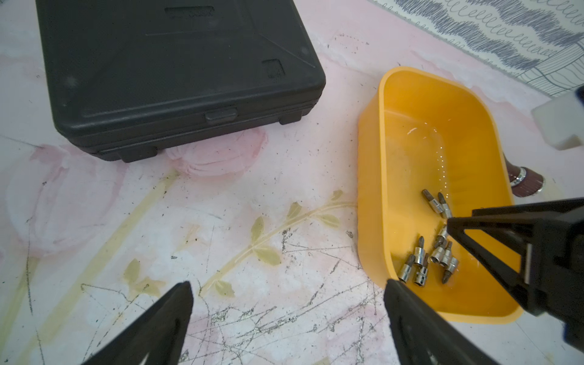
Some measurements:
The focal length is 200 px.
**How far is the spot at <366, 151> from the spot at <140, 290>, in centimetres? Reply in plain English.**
Estimated: 25.6 cm.

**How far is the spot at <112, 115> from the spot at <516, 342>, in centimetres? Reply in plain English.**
Estimated: 48.2 cm.

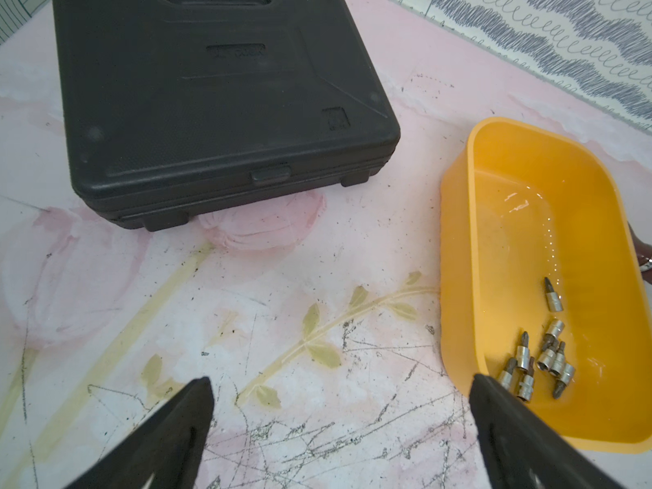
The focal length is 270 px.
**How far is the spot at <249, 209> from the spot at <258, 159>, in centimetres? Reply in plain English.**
Estimated: 6.4 cm.

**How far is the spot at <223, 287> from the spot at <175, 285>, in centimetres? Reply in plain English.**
Estimated: 3.4 cm.

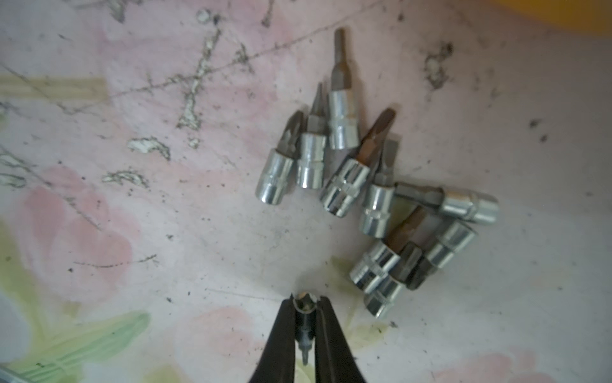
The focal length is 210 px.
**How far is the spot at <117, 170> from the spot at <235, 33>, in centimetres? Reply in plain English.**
Estimated: 7.3 cm.

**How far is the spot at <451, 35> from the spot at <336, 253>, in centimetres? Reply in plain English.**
Estimated: 8.3 cm.

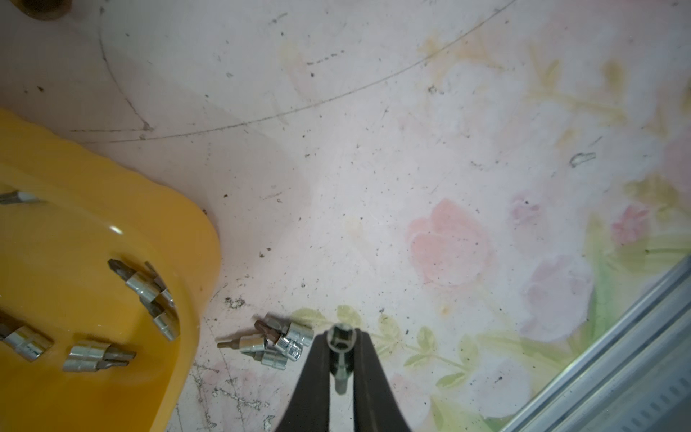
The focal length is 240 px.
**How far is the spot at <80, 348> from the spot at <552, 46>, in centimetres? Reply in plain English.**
Estimated: 33.7 cm.

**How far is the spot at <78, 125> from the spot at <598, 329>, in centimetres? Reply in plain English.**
Estimated: 39.2 cm.

